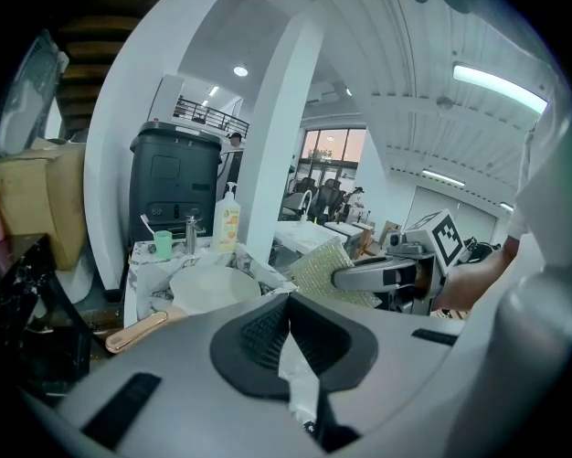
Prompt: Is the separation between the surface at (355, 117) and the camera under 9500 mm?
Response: yes

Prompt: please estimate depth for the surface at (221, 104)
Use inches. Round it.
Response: approx. 152 in

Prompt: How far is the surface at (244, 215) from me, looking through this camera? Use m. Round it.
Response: approx. 0.80 m

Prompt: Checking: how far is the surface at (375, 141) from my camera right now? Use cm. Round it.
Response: approx. 256 cm

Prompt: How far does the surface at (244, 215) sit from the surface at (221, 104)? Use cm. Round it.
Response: approx. 594 cm

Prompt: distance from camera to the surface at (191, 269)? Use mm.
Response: approx. 482 mm

